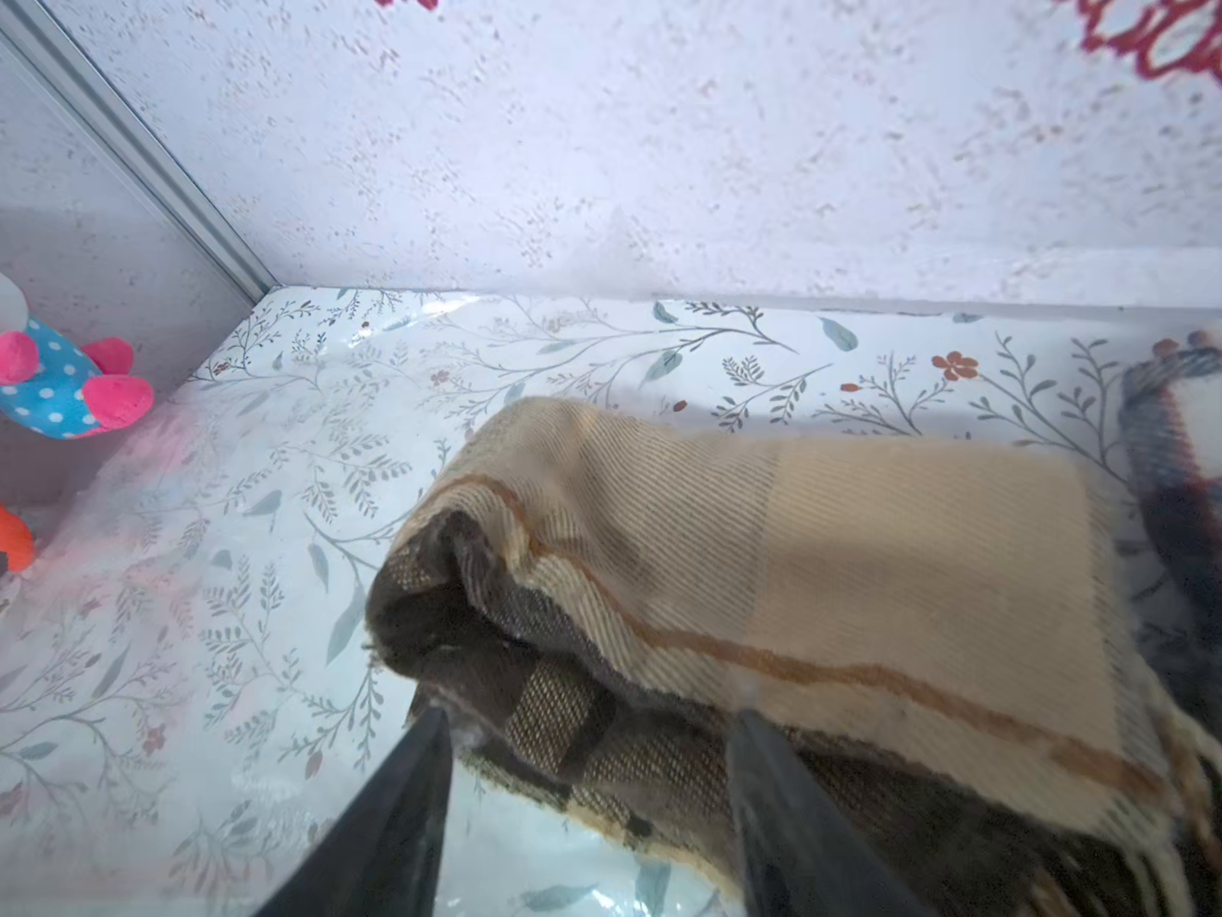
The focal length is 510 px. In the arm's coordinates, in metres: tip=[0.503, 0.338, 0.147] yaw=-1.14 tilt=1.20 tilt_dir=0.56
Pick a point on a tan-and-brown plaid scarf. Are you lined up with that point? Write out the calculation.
Tan-and-brown plaid scarf: at (777, 555)
Spot straight below the gripper: (674, 813)
Offset right in the picture: about 0.045 m
Offset up in the picture: about 0.069 m
Picture right, in the arm's axes = (cos(yaw), sin(yaw)) = (cos(-1.14), sin(-1.14)) = (0.418, -0.909)
Picture up, in the arm's axes = (-sin(yaw), cos(yaw)) = (0.909, 0.418)
Move = offset right * picture right + offset up * picture up = 0.045 * (0.418, -0.909) + 0.069 * (0.909, 0.418) = (0.082, -0.012) m
New position = tip + move = (0.503, 0.338) + (0.082, -0.012) = (0.585, 0.326) m
Length of the move = sqrt(0.082^2 + (-0.012)^2) = 0.083 m
Lined up (within 0.02 m)? 0.083 >= 0.02, so no
